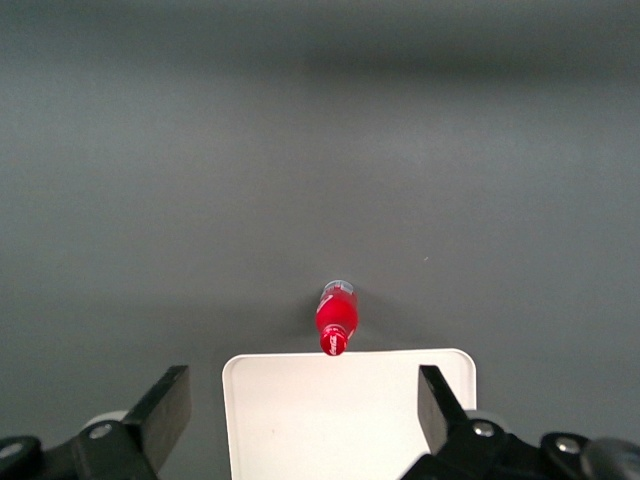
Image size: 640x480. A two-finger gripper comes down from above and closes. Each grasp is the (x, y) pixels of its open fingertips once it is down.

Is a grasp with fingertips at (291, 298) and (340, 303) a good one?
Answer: No

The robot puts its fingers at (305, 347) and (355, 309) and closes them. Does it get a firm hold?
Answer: Yes

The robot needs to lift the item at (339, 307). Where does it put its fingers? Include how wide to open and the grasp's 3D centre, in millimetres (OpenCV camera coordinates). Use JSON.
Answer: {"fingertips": [[309, 323], [358, 327]], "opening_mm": 53, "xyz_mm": [11, 91, 415]}

